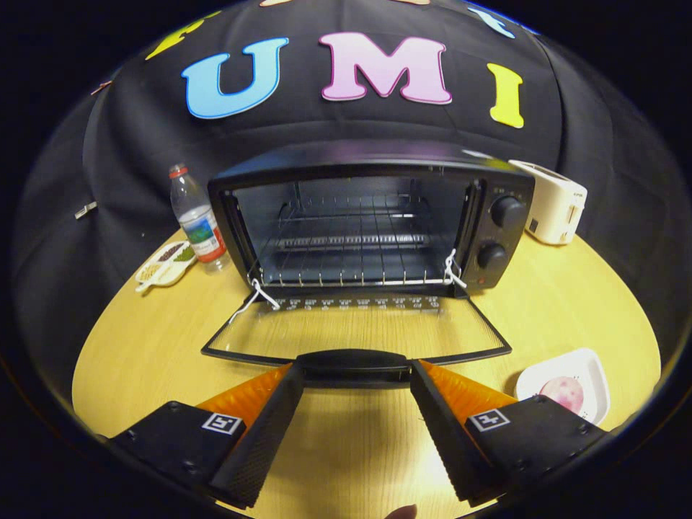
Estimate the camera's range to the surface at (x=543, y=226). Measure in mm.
387 mm.
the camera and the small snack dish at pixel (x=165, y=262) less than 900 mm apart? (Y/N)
Y.
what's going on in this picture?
a gripper is in front of a black toaster oven with its door down on a round wooden table, with a bottle, some dishes and a white appliance around it and colorful letters on a dark cloth behind.
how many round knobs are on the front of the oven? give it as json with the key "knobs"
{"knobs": 2}
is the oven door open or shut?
wide open
